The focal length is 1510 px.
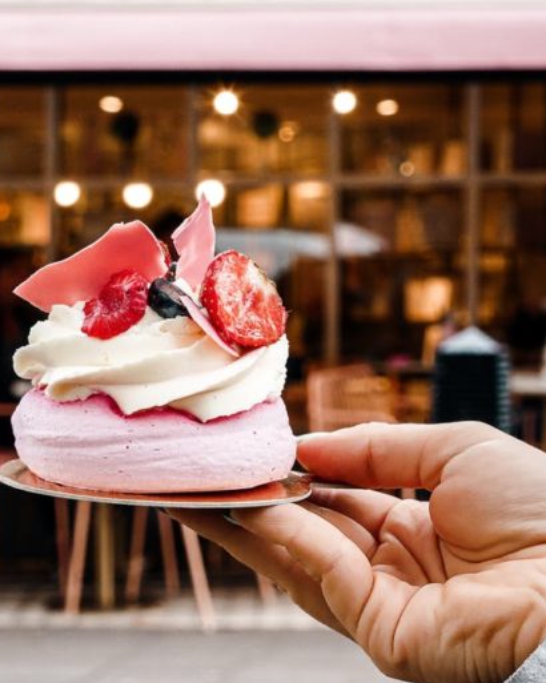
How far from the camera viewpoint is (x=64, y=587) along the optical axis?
8.64 metres

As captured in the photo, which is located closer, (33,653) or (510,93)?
(33,653)

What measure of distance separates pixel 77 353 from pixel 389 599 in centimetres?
77

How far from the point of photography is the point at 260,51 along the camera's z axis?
727 cm

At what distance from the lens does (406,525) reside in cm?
199

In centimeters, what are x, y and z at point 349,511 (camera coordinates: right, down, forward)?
(10, 23, 207)

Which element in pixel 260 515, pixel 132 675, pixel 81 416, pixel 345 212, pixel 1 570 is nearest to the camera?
pixel 260 515

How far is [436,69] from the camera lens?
24.5 feet

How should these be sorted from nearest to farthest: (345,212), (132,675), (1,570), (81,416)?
(81,416) → (132,675) → (1,570) → (345,212)

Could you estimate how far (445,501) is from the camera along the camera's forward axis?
72.0 inches

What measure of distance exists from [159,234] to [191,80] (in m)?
1.79

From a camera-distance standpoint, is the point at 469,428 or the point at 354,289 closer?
the point at 469,428

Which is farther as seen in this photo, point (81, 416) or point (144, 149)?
point (144, 149)

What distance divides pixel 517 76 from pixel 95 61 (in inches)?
89.9

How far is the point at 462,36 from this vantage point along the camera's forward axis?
7237mm

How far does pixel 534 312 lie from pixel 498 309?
341mm

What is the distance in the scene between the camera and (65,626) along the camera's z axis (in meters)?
7.80

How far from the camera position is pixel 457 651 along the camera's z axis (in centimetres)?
162

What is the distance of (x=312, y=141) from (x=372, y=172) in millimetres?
512

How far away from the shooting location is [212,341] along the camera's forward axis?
227 cm

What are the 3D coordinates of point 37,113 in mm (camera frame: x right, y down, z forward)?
(-1716, -1661, 10912)

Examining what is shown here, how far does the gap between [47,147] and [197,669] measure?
514 centimetres

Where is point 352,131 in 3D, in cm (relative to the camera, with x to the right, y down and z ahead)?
(59, -157, 1123)
